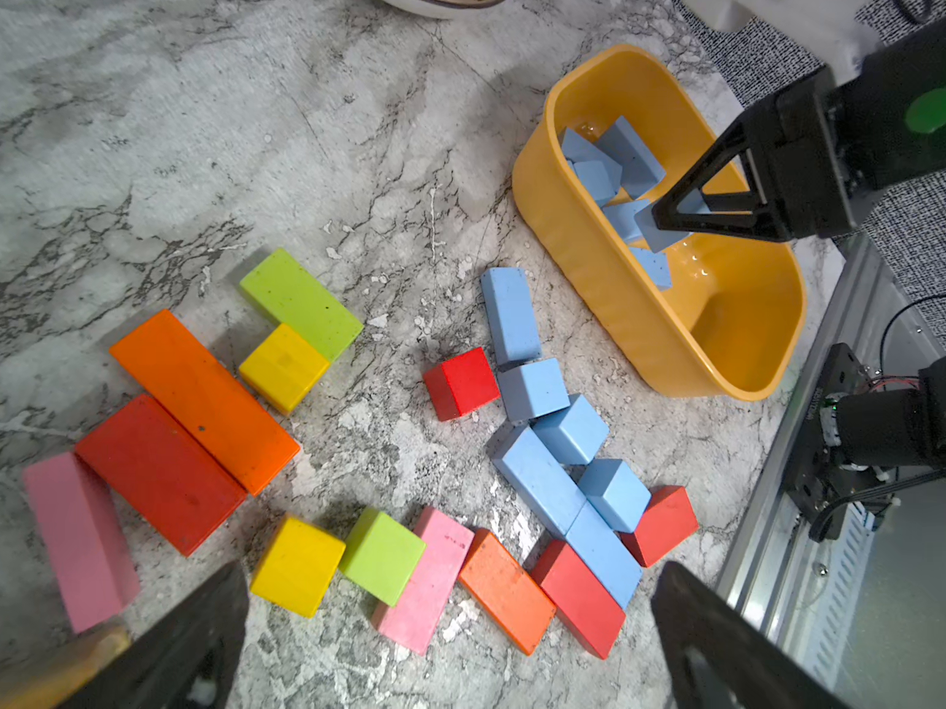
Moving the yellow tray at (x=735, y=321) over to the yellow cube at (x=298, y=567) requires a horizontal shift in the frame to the left.
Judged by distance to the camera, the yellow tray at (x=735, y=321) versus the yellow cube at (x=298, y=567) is farther.
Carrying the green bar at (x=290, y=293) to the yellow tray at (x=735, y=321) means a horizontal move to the right in the frame.
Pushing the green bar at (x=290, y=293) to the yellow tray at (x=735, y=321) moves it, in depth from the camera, farther
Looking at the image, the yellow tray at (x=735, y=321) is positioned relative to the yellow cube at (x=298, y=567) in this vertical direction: up.
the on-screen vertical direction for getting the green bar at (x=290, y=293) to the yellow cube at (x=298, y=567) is down
